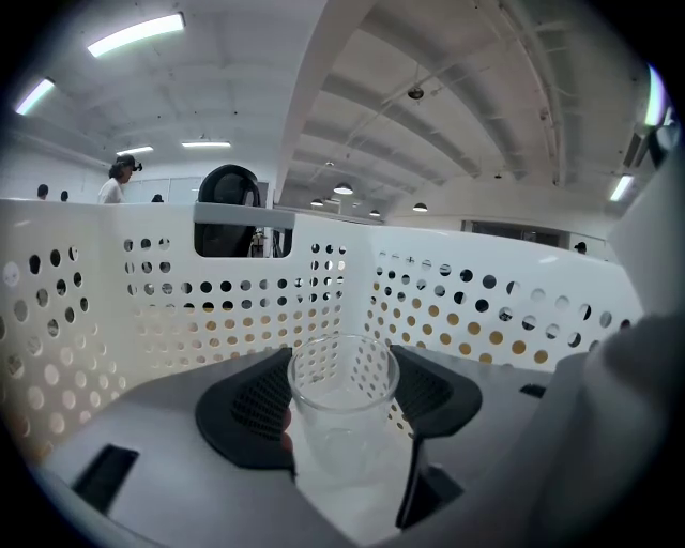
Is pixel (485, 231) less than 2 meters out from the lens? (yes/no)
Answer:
No.
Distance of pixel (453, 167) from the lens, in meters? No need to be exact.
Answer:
Approximately 4.33 meters.
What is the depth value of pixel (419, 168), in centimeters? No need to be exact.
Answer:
The camera is 499 centimeters from pixel (419, 168).
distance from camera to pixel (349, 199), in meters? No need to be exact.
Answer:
Close to 7.07 meters.
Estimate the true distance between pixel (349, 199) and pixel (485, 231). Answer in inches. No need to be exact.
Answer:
About 246 inches apart.
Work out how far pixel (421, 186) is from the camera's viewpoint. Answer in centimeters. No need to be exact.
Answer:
Approximately 635 centimeters.
